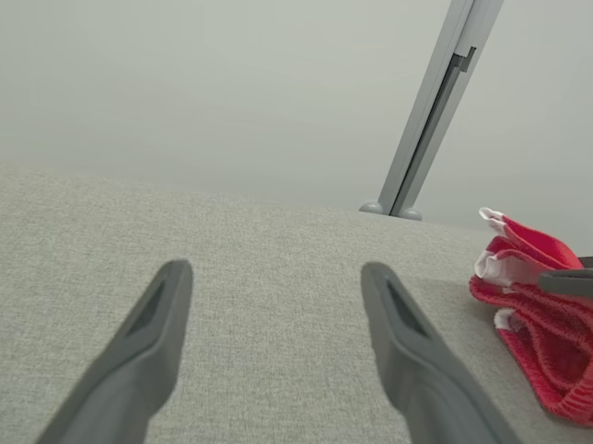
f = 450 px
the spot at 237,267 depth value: 30.9 centimetres
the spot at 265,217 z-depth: 38.9 centimetres
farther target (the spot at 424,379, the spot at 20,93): The spot at 20,93
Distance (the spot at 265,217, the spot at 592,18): 57.7 centimetres
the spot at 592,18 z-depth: 63.4 centimetres
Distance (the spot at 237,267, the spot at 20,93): 52.3 centimetres
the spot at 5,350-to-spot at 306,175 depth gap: 51.4 centimetres
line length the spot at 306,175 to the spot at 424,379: 66.0 centimetres
